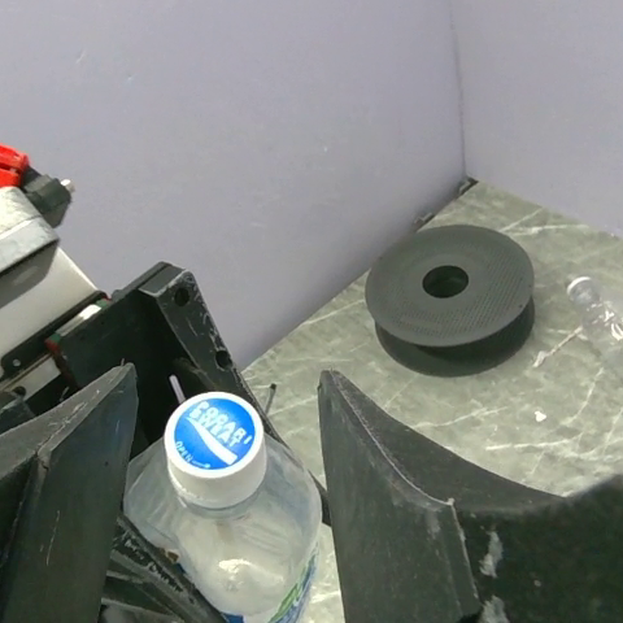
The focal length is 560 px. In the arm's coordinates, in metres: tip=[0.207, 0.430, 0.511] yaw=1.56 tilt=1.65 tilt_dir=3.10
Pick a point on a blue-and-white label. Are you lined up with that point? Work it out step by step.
Blue-and-white label: pixel (214, 427)
Going straight down, the gripper lands at: (261, 431)
Gap right in the picture ≈ -0.013 m
Gap up in the picture ≈ 0.002 m
Picture right, in the arm's axes = (cos(yaw), sin(yaw)) = (cos(1.56), sin(1.56)) = (0.011, 1.000)
Picture up, in the arm's axes = (-sin(yaw), cos(yaw)) = (-1.000, 0.011)
Move = gap right × picture right + gap up × picture up = -0.013 × (0.011, 1.000) + 0.002 × (-1.000, 0.011) = (-0.002, -0.013) m
New position = tip + move = (0.207, 0.430) + (-0.002, -0.013) = (0.205, 0.417) m
Length of the move = √((-0.002)² + (-0.013)²) = 0.013 m
Lined up (within 0.02 m)? 0.013 < 0.02, so yes
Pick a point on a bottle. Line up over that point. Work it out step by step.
Bottle: pixel (222, 499)
Going straight down, the gripper lands at: (261, 431)
Gap right in the picture ≈ -0.017 m
Gap up in the picture ≈ -0.013 m
Picture right, in the arm's axes = (cos(yaw), sin(yaw)) = (cos(1.56), sin(1.56)) = (0.011, 1.000)
Picture up, in the arm's axes = (-sin(yaw), cos(yaw)) = (-1.000, 0.011)
Move = gap right × picture right + gap up × picture up = -0.017 × (0.011, 1.000) + (-0.013) × (-1.000, 0.011) = (0.013, -0.017) m
New position = tip + move = (0.207, 0.430) + (0.013, -0.017) = (0.220, 0.413) m
Length of the move = √(0.013² + (-0.017)²) = 0.021 m
Already lined up (within 0.02 m)? 0.021 ≥ 0.02, so no
